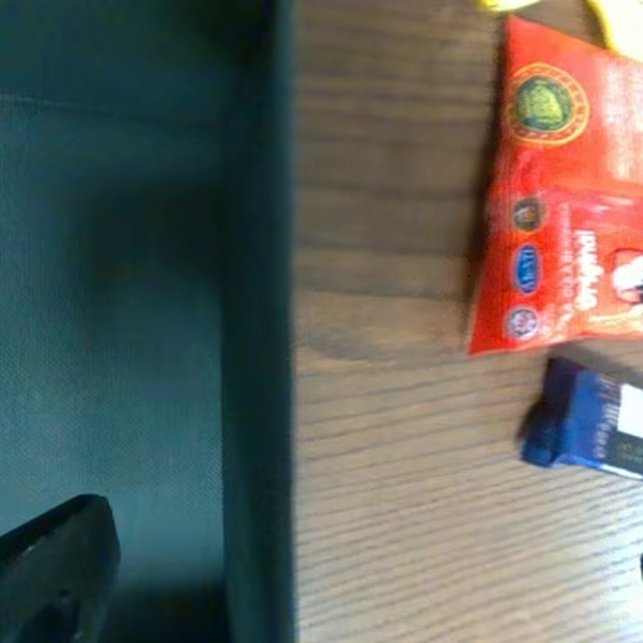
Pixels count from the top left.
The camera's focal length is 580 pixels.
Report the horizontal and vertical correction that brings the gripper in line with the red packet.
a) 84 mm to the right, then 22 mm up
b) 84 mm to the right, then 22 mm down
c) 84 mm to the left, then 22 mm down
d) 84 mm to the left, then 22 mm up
a
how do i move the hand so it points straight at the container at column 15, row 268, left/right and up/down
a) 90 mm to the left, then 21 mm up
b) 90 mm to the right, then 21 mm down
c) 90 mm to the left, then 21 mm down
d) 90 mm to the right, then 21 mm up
a
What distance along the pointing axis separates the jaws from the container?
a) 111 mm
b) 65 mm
b
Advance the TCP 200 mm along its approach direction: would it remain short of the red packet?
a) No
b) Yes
a
